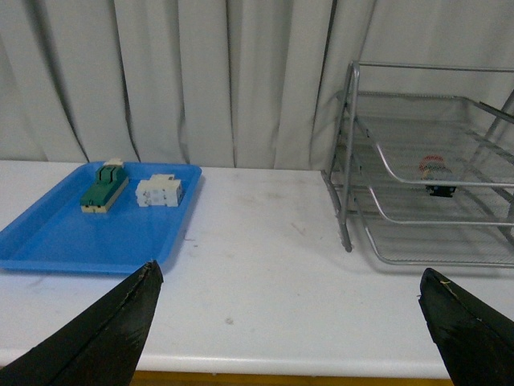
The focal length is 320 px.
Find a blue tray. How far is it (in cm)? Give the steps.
Location: (54, 237)
Edge pixels: (18, 217), (184, 217)
Apparent size = 184 - 18 = 166 px
Actual size: about 26.5 cm
Distance = focal length * actual size / apparent size = 320 * 26.5 / 166 = 51.1 cm
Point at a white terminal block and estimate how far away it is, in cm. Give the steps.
Location: (163, 190)
Edge pixels: (136, 190), (182, 190)
Apparent size = 182 - 136 = 46 px
Actual size: about 8.5 cm
Distance = focal length * actual size / apparent size = 320 * 8.5 / 46 = 59.1 cm
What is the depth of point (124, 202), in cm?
60.9
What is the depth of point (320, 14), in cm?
55.1
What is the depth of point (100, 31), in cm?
57.9
